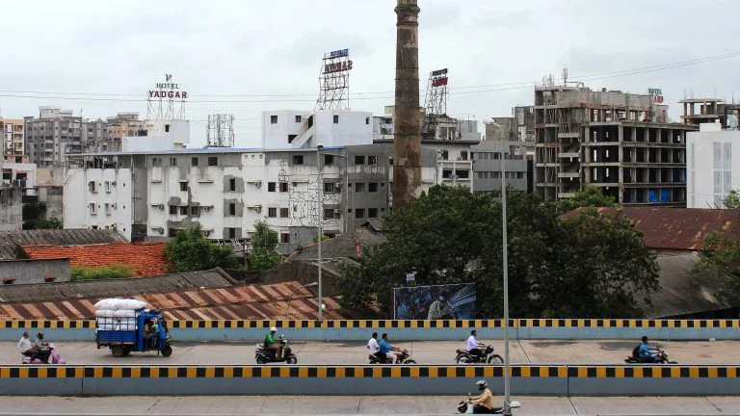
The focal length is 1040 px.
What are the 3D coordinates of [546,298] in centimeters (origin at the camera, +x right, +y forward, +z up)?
(729, 4266, -371)

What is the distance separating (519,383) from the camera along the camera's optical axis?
2898 centimetres

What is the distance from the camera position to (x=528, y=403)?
1118 inches

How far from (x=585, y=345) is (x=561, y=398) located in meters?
6.85

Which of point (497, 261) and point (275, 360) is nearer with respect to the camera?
point (275, 360)

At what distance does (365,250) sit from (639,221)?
23.5m

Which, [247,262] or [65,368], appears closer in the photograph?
[65,368]

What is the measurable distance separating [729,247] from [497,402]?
2483 centimetres

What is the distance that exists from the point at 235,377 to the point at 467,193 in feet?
71.0

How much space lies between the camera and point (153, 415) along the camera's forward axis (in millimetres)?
27188

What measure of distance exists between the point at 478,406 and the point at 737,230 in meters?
33.7

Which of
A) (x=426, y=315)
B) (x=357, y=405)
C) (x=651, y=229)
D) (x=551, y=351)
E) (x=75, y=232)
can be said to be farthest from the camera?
(x=75, y=232)

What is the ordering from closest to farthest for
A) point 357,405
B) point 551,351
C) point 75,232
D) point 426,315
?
point 357,405
point 551,351
point 426,315
point 75,232

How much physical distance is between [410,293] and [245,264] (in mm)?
34942

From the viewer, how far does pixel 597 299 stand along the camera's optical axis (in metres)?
42.2

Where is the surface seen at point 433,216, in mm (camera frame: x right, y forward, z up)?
(2776, 45531, -360)

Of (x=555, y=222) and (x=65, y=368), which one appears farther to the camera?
(x=555, y=222)

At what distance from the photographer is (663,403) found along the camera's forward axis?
1118 inches

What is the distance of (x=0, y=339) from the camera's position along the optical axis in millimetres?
35594

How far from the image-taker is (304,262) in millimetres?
50219

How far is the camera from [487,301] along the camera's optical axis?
4241cm

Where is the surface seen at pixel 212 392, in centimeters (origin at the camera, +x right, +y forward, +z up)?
(-443, 2912, -519)

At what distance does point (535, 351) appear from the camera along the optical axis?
1356 inches
